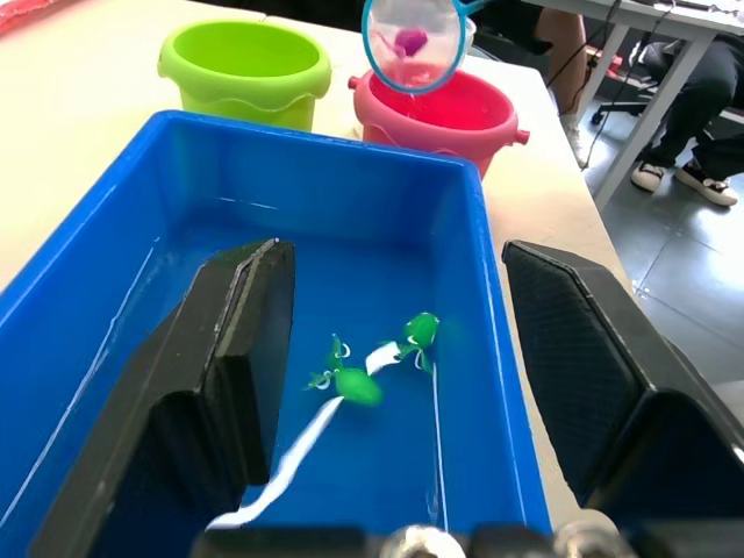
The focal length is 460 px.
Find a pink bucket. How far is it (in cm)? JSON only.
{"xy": [466, 119], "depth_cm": 37.2}
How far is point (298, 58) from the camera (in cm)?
35.9
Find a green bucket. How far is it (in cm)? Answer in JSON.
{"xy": [247, 61], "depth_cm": 37.3}
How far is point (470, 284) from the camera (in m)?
0.21
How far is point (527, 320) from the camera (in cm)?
8.6
